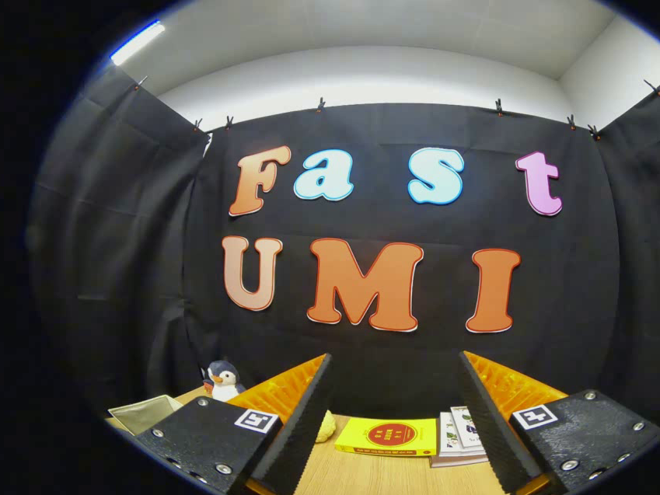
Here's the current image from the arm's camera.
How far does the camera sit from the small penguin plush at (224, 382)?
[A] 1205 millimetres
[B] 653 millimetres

[B]

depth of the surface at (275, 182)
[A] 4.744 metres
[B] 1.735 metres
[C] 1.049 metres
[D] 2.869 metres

[C]

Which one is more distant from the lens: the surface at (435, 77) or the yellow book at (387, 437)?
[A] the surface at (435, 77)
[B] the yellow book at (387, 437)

[A]

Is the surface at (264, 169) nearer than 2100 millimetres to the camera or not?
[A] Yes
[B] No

[A]

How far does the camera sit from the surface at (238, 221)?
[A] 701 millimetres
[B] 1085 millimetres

[B]

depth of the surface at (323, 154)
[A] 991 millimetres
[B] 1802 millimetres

[A]

